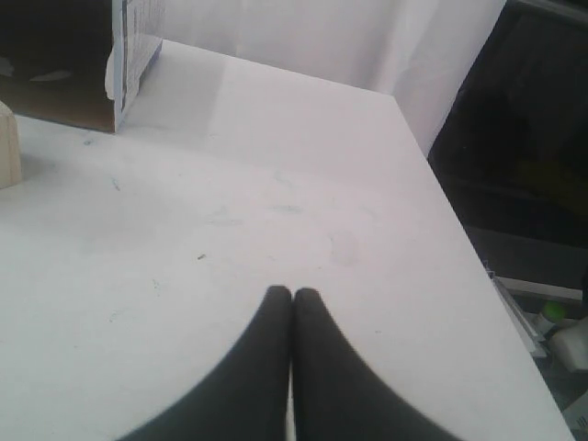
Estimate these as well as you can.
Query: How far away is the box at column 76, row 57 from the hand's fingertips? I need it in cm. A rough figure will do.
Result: 37
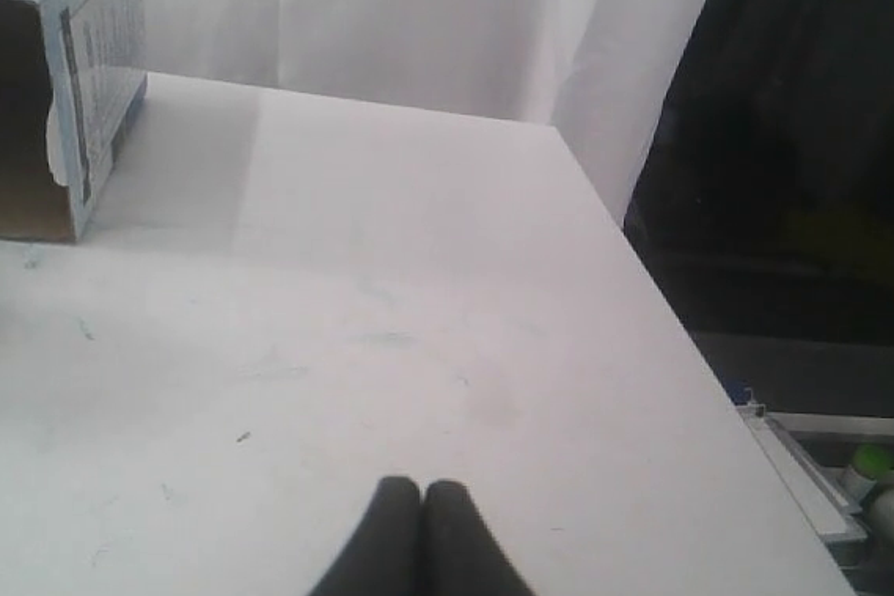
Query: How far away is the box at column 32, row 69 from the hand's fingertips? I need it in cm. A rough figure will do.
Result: 36
